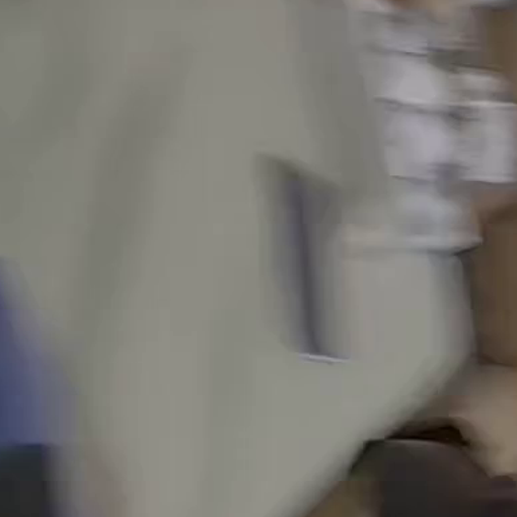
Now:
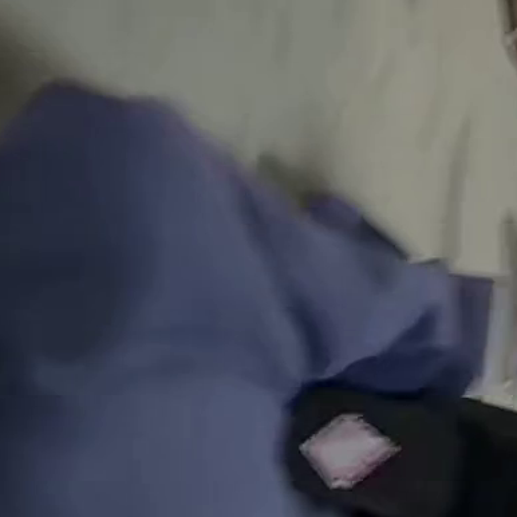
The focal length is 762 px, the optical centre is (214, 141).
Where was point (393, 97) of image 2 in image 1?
out of view
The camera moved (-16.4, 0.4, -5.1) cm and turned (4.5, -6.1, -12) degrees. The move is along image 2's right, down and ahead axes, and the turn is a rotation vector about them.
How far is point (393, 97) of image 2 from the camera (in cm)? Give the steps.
Same point in image 1: out of view, so can't triangulate
Depth by eye ≈ 37.6 cm
